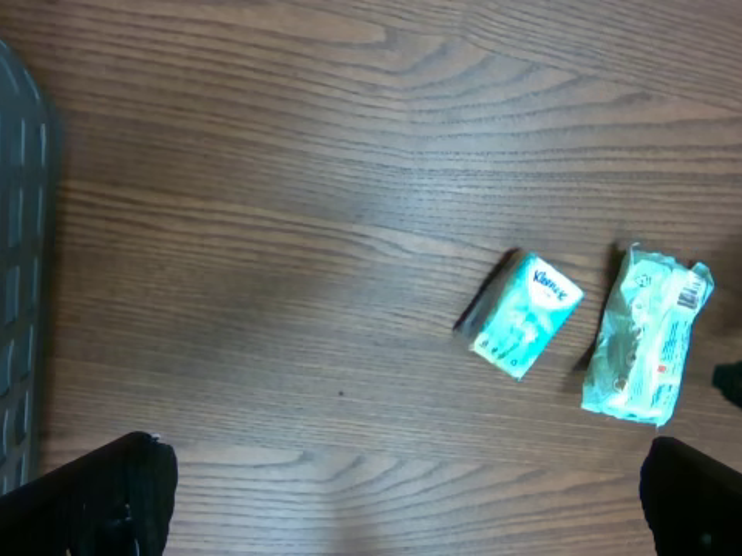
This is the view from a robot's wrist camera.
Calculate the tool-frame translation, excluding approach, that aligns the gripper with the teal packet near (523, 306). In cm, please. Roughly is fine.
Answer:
right: 8 centimeters, down: 9 centimeters
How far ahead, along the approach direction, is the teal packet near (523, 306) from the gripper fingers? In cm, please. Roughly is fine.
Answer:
21 centimeters
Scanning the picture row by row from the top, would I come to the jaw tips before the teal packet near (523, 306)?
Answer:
no
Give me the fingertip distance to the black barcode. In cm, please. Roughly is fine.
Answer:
32 centimeters
